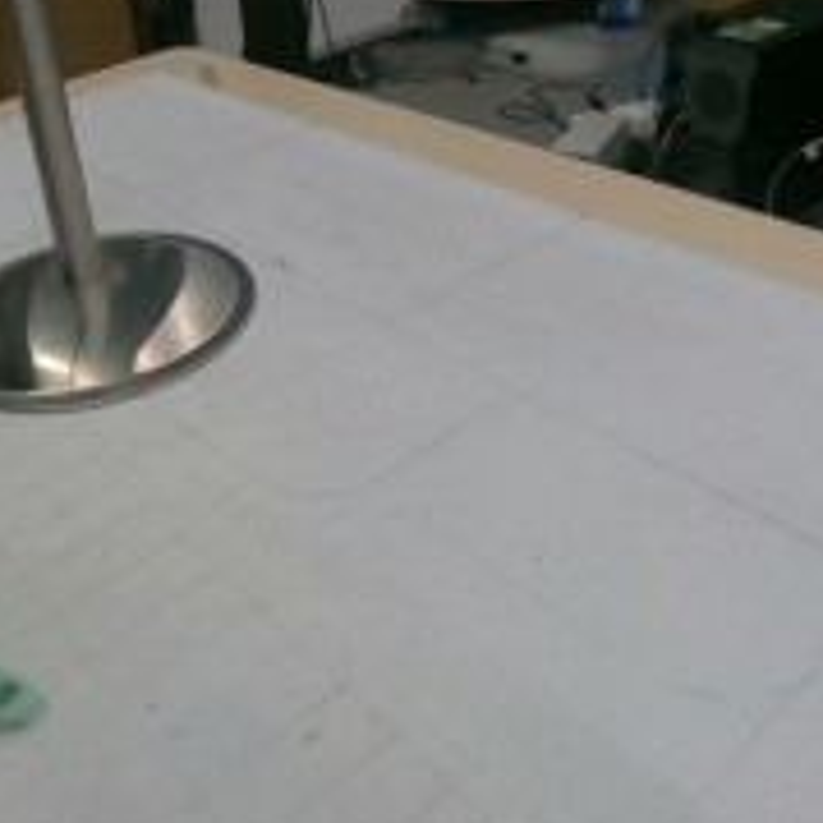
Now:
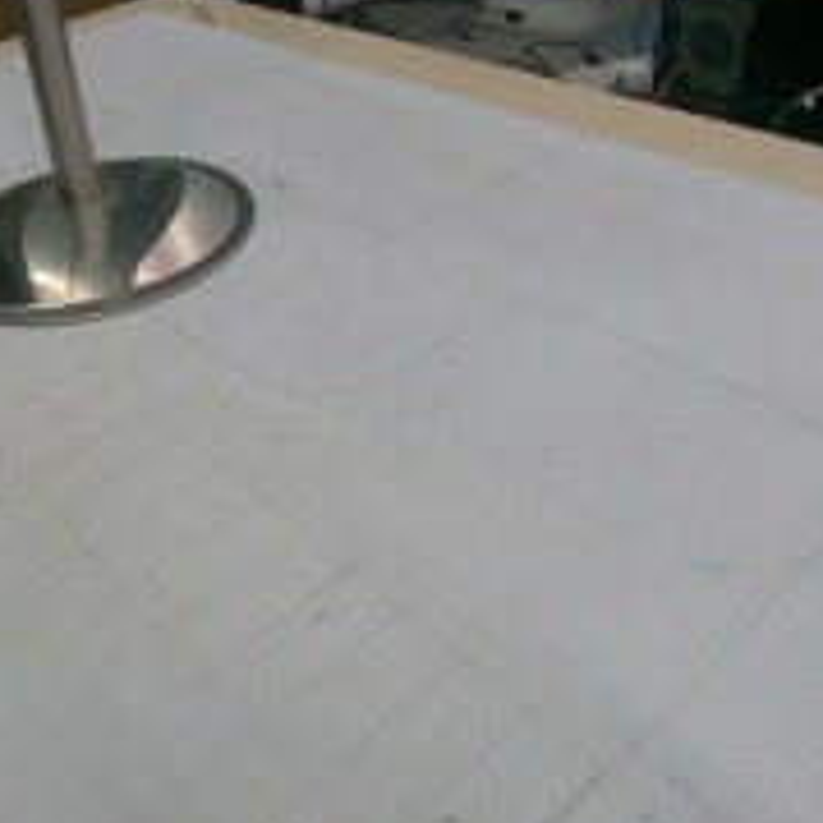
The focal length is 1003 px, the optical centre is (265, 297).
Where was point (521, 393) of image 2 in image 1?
[515, 497]
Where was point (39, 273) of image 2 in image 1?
[41, 356]
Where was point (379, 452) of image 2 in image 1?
[373, 559]
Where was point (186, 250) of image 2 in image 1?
[186, 336]
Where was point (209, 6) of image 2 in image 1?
[214, 67]
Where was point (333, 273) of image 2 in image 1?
[331, 362]
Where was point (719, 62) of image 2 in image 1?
[722, 111]
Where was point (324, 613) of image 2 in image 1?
[315, 733]
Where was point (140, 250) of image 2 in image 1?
[141, 335]
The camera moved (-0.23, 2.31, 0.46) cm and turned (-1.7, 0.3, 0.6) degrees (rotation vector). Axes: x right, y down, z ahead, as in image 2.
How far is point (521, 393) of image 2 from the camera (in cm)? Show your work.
Same point in image 1: (515, 497)
Lens distortion: small
With the camera's turn undone = (515, 497) rotated by (1.7, -0.3, -0.6) degrees = (510, 463)
Disparity in y = 463 - 393 = 70 px
Pixels from centre = 463 - 297 = 166 px
Depth = (focal length * move down - pixels from centre * move ahead) / disparity = (1003 * 2.31 - 166 * 0.46) / 70 = (2316.93 - 76.36) / 70 = 2240.57 / 70 = 32.0 cm
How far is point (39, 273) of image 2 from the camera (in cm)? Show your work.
Same point in image 1: (41, 356)
Lens distortion: small
With the camera's turn undone = (41, 356) rotated by (1.7, -0.3, -0.6) degrees = (36, 329)
Disparity in y = 329 - 273 = 56 px
Pixels from centre = 329 - 297 = 32 px
Depth = (focal length * move down - pixels from centre * move ahead) / disparity = (1003 * 2.31 - 32 * 0.46) / 56 = (2316.93 - 14.72) / 56 = 2302.21 / 56 = 41.1 cm
